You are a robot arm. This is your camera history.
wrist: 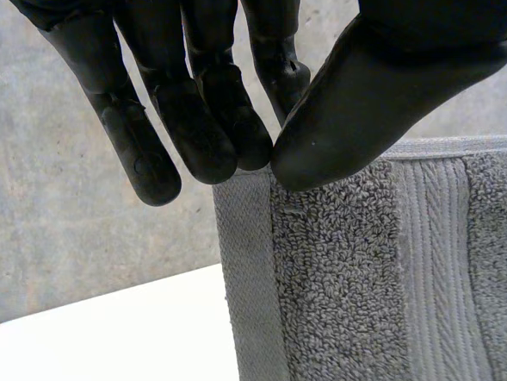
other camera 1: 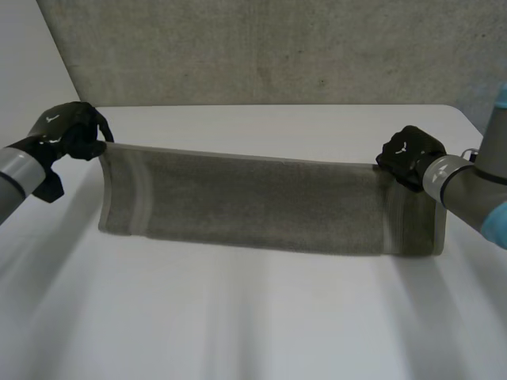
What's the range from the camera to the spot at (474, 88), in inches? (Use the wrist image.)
About 31.7 inches

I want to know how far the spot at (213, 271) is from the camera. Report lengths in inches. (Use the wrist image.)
About 22.3 inches

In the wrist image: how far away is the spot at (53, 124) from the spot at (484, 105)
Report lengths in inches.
About 36.5 inches

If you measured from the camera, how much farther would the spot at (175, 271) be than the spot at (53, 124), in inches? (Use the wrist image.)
About 2.9 inches

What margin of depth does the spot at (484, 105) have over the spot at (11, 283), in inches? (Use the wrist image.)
About 13.2 inches

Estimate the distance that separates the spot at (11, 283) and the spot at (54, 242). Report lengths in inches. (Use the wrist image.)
About 3.1 inches

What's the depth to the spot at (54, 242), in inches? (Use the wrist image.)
About 19.9 inches

